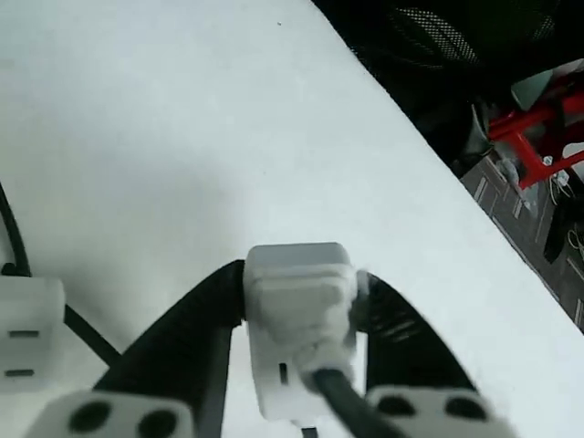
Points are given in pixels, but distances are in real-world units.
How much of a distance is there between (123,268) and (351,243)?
125mm

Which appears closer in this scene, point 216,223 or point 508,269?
point 216,223

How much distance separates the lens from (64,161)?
17.1 cm

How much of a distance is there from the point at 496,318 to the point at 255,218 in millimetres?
195

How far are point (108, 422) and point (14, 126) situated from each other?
0.141 meters

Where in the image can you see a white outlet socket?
(294, 275)

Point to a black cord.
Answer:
(342, 407)

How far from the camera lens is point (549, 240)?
1504 millimetres

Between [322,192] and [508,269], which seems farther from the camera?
[508,269]

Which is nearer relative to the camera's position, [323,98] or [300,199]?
[300,199]

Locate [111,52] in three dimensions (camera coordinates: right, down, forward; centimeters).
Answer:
(-8.2, -7.6, 19.6)

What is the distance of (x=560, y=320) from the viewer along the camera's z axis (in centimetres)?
33.6

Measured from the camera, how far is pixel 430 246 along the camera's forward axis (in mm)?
273

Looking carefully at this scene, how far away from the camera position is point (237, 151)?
0.216 metres

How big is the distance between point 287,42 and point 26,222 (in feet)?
0.585

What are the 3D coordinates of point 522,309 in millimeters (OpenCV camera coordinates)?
(175, 71, 310)

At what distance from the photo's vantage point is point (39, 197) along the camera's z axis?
16.2 cm

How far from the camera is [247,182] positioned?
0.214 m

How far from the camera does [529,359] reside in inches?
11.69
